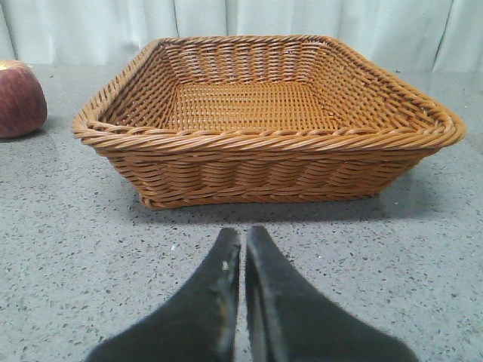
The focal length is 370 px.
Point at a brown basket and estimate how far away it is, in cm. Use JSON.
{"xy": [212, 120], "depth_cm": 38.1}
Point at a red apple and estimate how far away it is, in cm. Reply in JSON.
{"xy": [23, 98], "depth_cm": 34.3}
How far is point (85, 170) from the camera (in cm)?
30.9
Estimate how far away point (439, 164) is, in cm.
32.8
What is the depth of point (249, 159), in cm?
22.0
